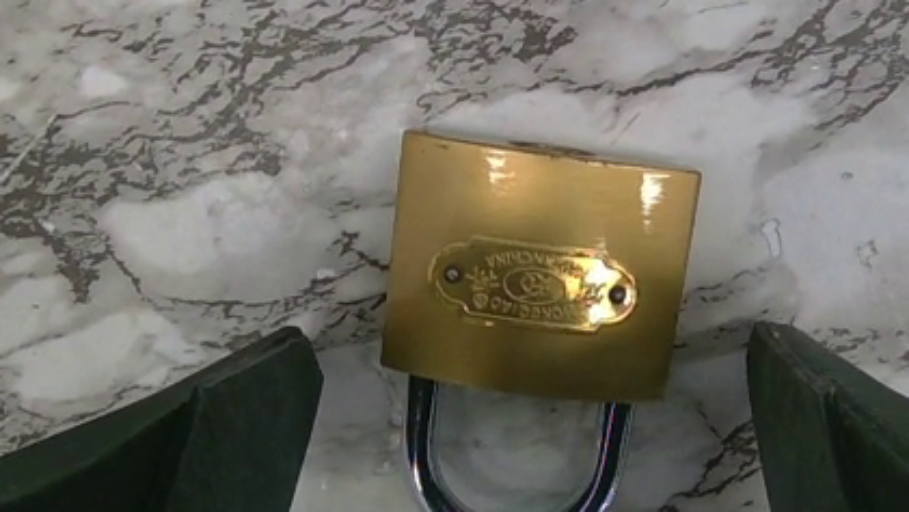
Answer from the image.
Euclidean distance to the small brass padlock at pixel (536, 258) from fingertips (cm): 2
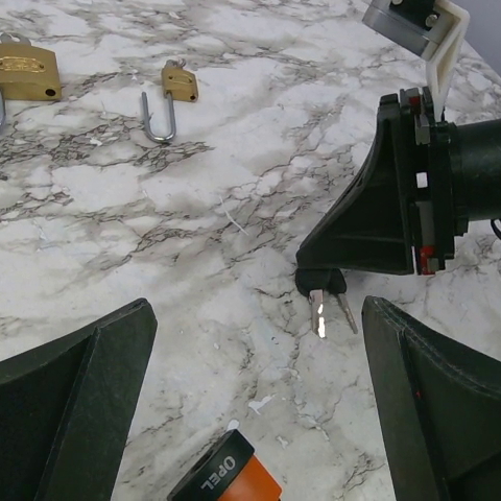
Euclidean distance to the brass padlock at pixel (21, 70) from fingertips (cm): 28
